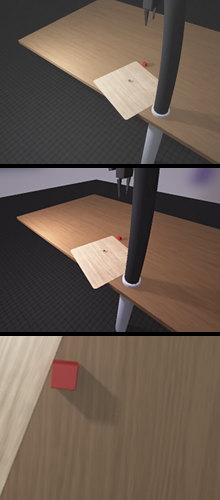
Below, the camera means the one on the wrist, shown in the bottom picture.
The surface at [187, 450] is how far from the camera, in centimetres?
45.0 cm
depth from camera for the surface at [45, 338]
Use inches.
16.0 in
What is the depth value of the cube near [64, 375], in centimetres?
39.3 cm
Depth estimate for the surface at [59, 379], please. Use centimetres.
39.3 cm
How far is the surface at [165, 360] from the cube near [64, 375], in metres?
0.099 m
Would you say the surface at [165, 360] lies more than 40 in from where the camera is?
no
